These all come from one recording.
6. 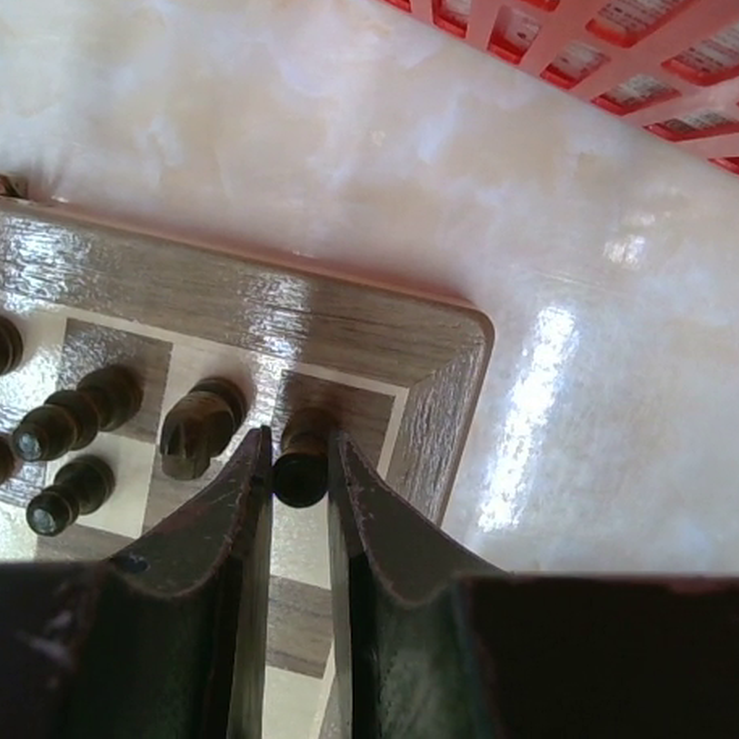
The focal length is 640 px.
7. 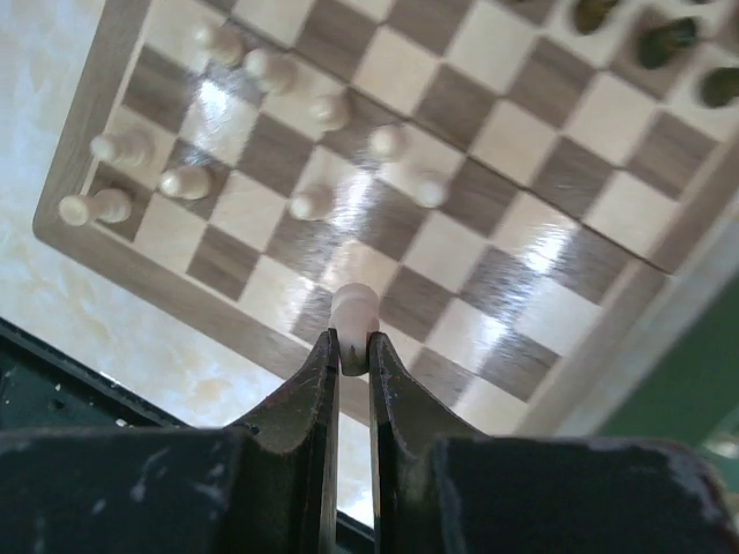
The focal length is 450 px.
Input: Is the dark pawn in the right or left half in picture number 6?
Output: left
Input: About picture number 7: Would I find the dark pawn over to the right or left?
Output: right
